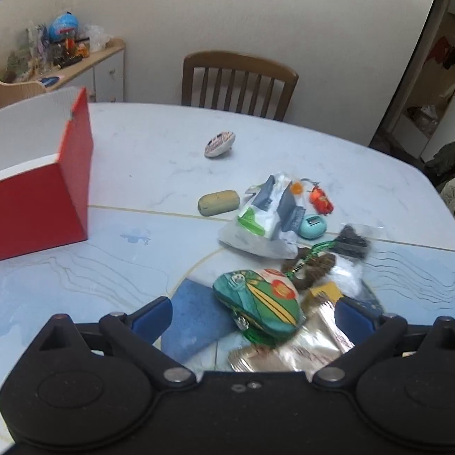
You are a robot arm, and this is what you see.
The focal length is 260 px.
(1) Which is the closer of the two, the striped pebble or the open red box?
Solution: That would be the open red box.
(2) dist the wooden chair at pixel [237, 61] to the teal case at pixel [312, 226]?
Solution: About 887 millimeters apart.
(3) Q: distance between the striped pebble at pixel [219, 144] and the open red box at pixel [34, 196]?
Solution: Straight line: 267 millimeters.
(4) Please identify which of the orange toy and the wooden chair is nearest the camera.
Solution: It's the orange toy.
(5) Which is closer to where the photo was taken from, the foil snack packet or the teal case?
Solution: The foil snack packet.
